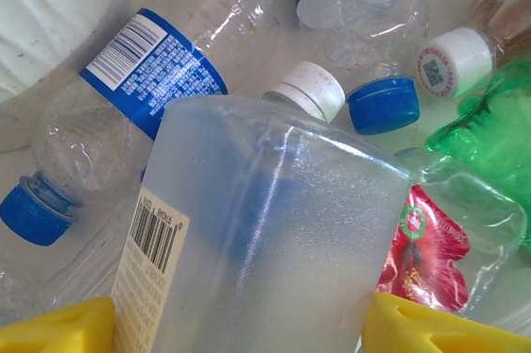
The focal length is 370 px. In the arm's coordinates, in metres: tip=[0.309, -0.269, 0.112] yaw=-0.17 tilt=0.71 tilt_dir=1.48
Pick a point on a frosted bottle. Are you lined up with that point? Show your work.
Frosted bottle: pixel (270, 237)
Going straight down, the gripper lands at: (239, 316)
Error right in the image ≈ 0.008 m
Error up in the image ≈ 0.018 m
Image right, in the arm's axes = (cos(yaw), sin(yaw)) = (cos(-0.17), sin(-0.17)) = (0.986, -0.169)
Image up, in the arm's axes = (-sin(yaw), cos(yaw)) = (0.169, 0.986)
Move = error right × image right + error up × image up = 0.008 × (0.986, -0.169) + 0.018 × (0.169, 0.986) = (0.011, 0.016) m
Target = tip + move = (0.309, -0.269) + (0.011, 0.016) = (0.320, -0.253) m
Distance to move = √(0.011² + 0.016²) = 0.019 m
Lined up (within 0.02 m)? 0.019 < 0.02, so yes
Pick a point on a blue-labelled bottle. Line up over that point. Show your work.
Blue-labelled bottle: pixel (152, 70)
Going straight down, the gripper lands at: (239, 316)
Error right in the image ≈ -0.036 m
Error up in the image ≈ 0.091 m
Image right, in the arm's axes = (cos(yaw), sin(yaw)) = (cos(-0.17), sin(-0.17)) = (0.986, -0.169)
Image up, in the arm's axes = (-sin(yaw), cos(yaw)) = (0.169, 0.986)
Move = error right × image right + error up × image up = -0.036 × (0.986, -0.169) + 0.091 × (0.169, 0.986) = (-0.020, 0.096) m
Target = tip + move = (0.309, -0.269) + (-0.020, 0.096) = (0.289, -0.173) m
Distance to move = √((-0.020)² + 0.096²) = 0.098 m
Already lined up (within 0.02 m)? 0.098 ≥ 0.02, so no
